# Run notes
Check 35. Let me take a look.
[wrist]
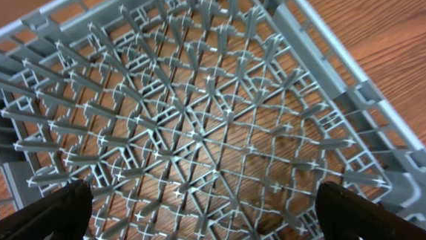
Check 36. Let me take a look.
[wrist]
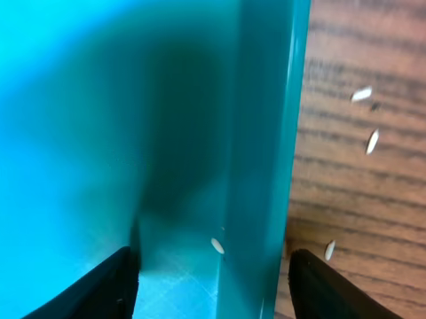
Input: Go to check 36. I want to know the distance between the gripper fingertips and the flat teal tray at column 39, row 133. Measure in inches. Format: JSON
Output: {"result_in": 3}
